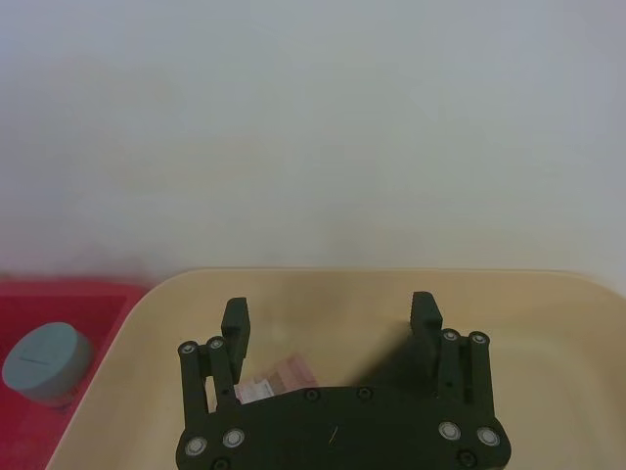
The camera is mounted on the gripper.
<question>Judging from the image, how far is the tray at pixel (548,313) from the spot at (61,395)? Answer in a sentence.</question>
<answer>The real-world distance between the tray at pixel (548,313) and the spot at (61,395) is approximately 0.351 m.</answer>
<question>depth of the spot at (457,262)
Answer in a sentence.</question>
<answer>The distance between the lens and the spot at (457,262) is 0.265 m.</answer>
